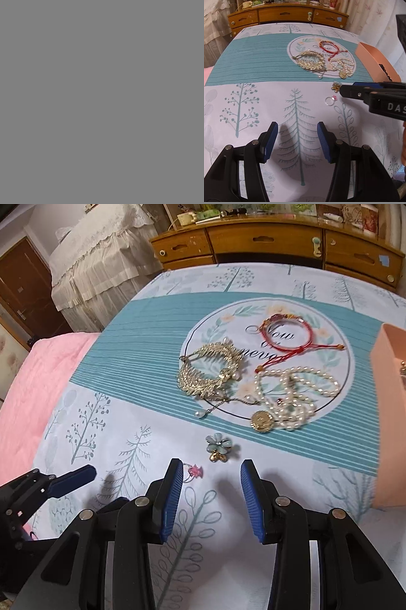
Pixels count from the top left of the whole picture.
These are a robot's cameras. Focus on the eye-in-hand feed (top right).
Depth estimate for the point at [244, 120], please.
13 cm
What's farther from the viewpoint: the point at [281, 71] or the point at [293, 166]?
the point at [281, 71]
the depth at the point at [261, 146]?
7 cm
